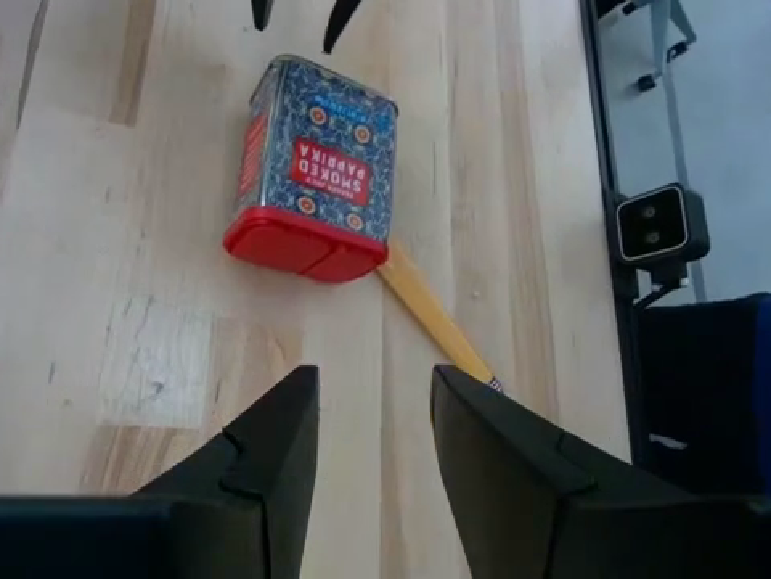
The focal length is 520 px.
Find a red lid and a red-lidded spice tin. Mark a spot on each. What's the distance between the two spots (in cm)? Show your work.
Red lid: pixel (275, 238), depth ≈ 21.0 cm
Red-lidded spice tin: pixel (307, 230), depth ≈ 20.7 cm
Difference in the image plane ≈ 1.3 cm
Depth difference = 21.0 - 20.7 = 0.3 cm
Total distance = sqrt(difference in the image plane^2 + depth difference^2) = sqrt(1.3^2 + 0.3^2) = 1.3 cm
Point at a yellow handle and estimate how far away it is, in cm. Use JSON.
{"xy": [400, 274], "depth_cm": 27.3}
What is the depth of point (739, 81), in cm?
246.6
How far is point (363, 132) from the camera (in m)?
0.233
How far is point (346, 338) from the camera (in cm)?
25.6
